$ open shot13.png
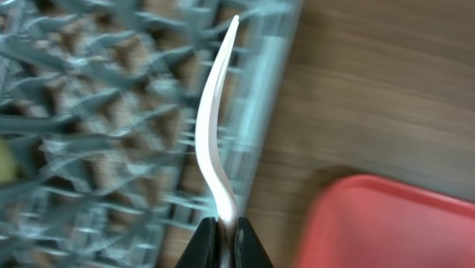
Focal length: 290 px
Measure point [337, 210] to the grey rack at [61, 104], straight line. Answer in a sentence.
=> The real-world distance between point [337, 210] and the grey rack at [61, 104] is approximately 0.275 m.
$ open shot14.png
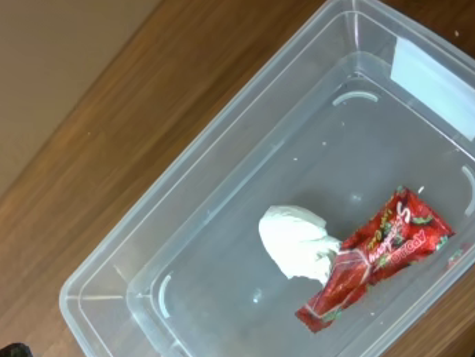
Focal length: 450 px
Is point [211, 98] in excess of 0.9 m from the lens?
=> no
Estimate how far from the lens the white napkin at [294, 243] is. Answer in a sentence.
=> The depth at the white napkin at [294, 243] is 0.347 m.
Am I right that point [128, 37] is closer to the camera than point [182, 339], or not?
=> no
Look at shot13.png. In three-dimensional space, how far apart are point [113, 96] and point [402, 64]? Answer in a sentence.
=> A string stretched from point [113, 96] to point [402, 64] would measure 0.280 m.
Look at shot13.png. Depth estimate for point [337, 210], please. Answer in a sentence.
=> Relative to the camera, point [337, 210] sits at a depth of 0.276 m.
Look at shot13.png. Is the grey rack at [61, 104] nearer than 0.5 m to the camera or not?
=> yes
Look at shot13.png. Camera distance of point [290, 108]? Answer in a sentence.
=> From the lens, point [290, 108] is about 0.277 m away.
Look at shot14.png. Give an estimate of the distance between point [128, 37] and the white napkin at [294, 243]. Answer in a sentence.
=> distance from point [128, 37] to the white napkin at [294, 243] is roughly 0.282 m
